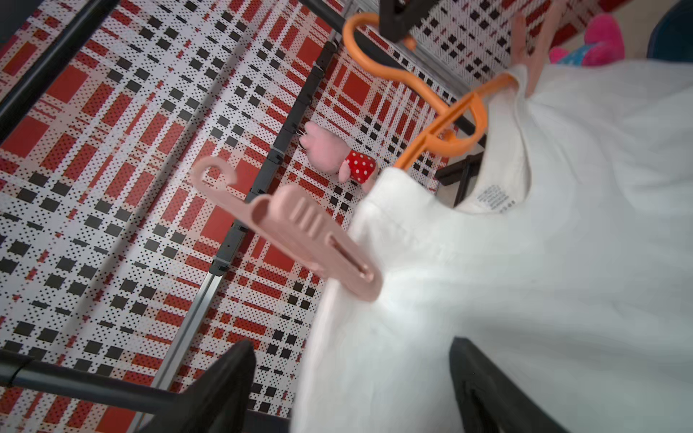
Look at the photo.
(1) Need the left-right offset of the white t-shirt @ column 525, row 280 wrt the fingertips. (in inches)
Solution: 3.4in right
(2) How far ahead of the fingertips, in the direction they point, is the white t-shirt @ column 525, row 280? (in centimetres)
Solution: About 3.0cm
